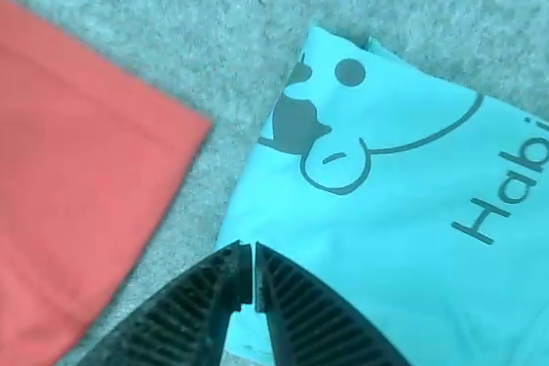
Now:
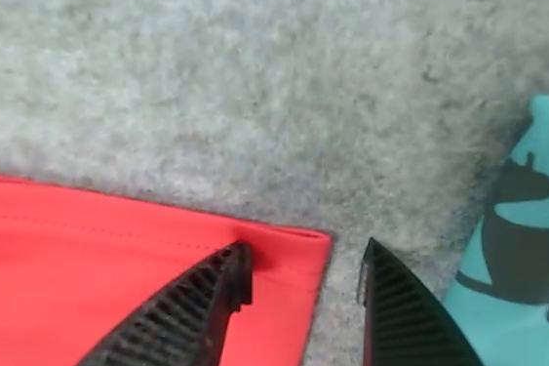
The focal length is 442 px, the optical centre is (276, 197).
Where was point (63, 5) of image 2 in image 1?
out of view
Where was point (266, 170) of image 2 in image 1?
[152, 33]
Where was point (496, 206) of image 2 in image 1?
[284, 89]
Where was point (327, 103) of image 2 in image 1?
out of view
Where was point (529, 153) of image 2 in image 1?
[304, 54]
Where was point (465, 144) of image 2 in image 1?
[277, 52]
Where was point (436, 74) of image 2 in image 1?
[265, 1]
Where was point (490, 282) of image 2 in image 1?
[272, 138]
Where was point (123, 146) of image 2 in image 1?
out of view
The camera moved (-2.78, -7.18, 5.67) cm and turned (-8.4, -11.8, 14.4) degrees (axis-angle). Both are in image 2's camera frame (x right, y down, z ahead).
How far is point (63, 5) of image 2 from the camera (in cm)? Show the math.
In image 1: out of view, so can't triangulate
Estimated depth ~ 9.7 cm
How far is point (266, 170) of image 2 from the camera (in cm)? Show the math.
In image 1: (152, 33)
Lens distortion: small
Without the rotation = (152, 33) rotated by (8.4, 11.8, -14.4) degrees = (196, -9)
Shift in y = -9 - 170 = -179 px
Pixels from centre = -9 - 197 = -206 px
Depth = (focal length * move down - pixels from centre * move ahead) / shift = (442 * (-7.18) - (-206) * 5.67) / (-179) = (-3173.56 - (-1168.02)) / (-179) = -2005.54 / (-179) = 11.2 cm
